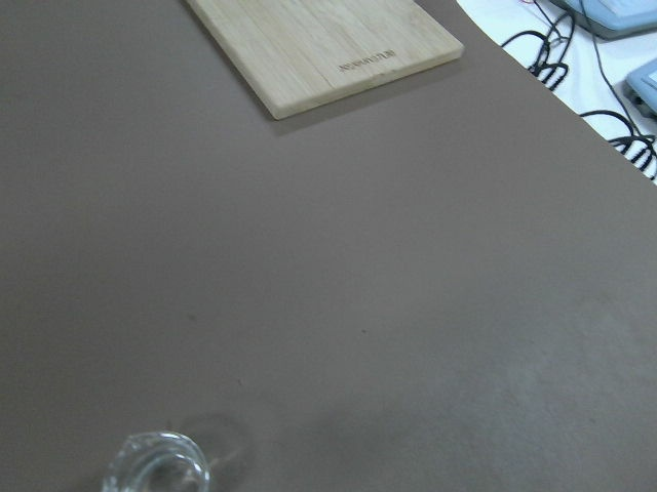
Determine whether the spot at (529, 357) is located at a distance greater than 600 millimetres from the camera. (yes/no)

No.

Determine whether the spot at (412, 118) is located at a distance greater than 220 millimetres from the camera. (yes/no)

Yes.

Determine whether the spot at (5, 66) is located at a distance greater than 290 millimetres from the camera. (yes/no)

Yes.

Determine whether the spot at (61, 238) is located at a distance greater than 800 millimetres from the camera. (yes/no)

No.

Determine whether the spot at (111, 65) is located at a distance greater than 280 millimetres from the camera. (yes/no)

Yes.

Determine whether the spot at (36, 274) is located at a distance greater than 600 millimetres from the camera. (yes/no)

No.

